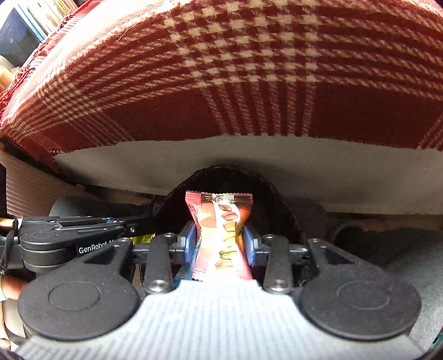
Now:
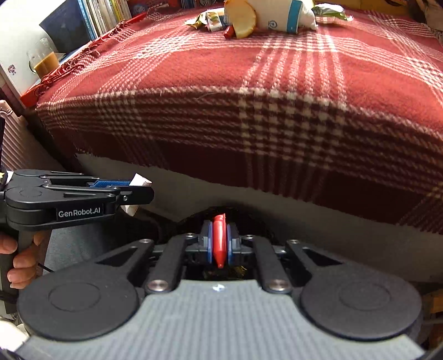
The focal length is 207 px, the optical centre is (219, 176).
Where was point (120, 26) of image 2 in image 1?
[65, 19]
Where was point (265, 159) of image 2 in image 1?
[228, 89]
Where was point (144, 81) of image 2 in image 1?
[71, 51]
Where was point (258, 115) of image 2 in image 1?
[193, 29]
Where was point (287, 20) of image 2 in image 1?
out of view
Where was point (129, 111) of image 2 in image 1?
[67, 88]
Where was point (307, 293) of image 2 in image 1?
on the gripper
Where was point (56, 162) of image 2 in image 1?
[42, 173]
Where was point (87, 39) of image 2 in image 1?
[37, 43]
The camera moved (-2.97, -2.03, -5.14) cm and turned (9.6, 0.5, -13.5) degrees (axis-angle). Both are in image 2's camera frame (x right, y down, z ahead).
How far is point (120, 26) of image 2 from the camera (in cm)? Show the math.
Match in image 1: (65, 19)
Lens distortion: too large to triangulate
Estimated depth ≈ 47.6 cm
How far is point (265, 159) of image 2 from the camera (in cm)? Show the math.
Match in image 1: (228, 89)
Lens distortion: too large to triangulate
Estimated depth ≈ 20.7 cm
